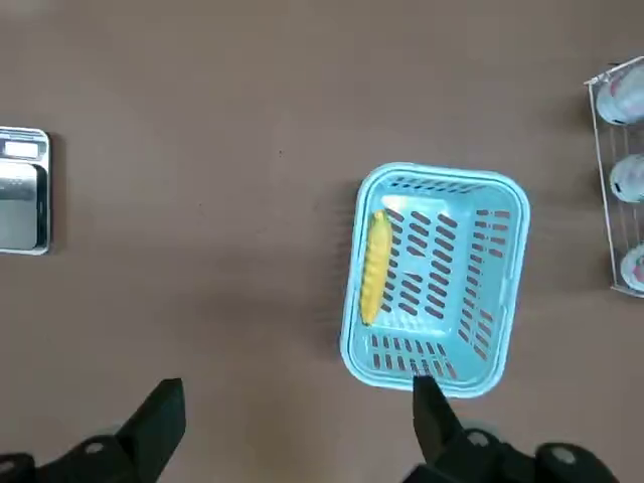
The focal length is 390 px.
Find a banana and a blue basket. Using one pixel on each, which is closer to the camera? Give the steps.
Banana: at (376, 269), depth ≈ 57.6 cm
Blue basket: at (510, 273), depth ≈ 46.0 cm
Compare the depths: 46.0 < 57.6
Answer: blue basket
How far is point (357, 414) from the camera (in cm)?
64.8
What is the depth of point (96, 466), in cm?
8.9
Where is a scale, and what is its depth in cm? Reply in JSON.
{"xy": [25, 191], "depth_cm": 62.7}
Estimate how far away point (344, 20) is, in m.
0.585
